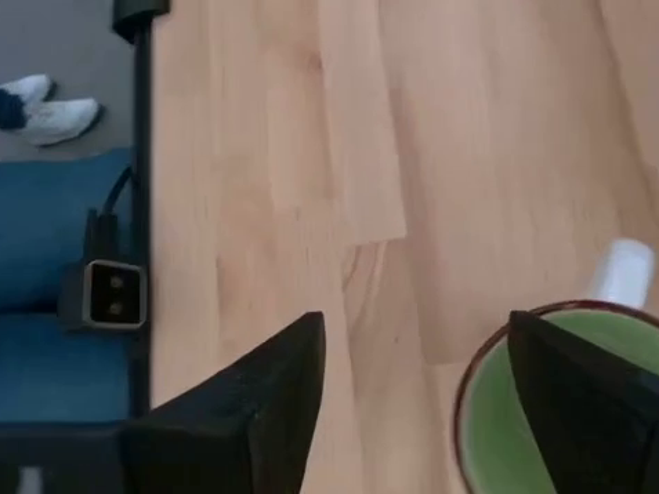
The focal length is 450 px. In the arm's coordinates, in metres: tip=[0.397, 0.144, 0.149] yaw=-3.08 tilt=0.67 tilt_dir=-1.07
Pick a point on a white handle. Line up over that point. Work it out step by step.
White handle: pixel (623, 275)
Spot straight below the gripper: (483, 343)
Offset right in the image ~ 0.075 m
Offset up in the image ~ 0.035 m
Image right, in the arm's axes = (cos(yaw), sin(yaw)) = (cos(-3.08), sin(-3.08)) = (-0.998, -0.062)
Image up, in the arm's axes = (-sin(yaw), cos(yaw)) = (0.062, -0.998)
Move = offset right * image right + offset up * image up = 0.075 * (-0.998, -0.062) + 0.035 * (0.062, -0.998) = (-0.073, -0.040) m
New position = tip + move = (0.397, 0.144) + (-0.073, -0.040) = (0.324, 0.104) m
Distance to move = sqrt((-0.073)**2 + (-0.040)**2) = 0.083 m
Lined up already (within 0.02 m)? 0.083 >= 0.02, so no
